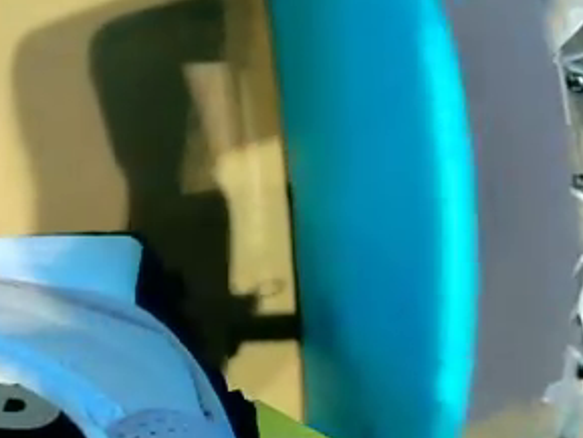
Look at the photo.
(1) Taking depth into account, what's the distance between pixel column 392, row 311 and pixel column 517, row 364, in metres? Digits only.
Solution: 0.226
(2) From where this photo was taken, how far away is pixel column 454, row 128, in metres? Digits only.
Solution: 0.093
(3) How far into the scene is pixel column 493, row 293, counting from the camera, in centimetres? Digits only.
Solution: 26.7
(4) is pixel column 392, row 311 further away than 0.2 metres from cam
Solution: No.
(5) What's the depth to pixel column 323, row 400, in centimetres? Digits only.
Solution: 19.2
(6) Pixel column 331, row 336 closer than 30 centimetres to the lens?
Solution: Yes.
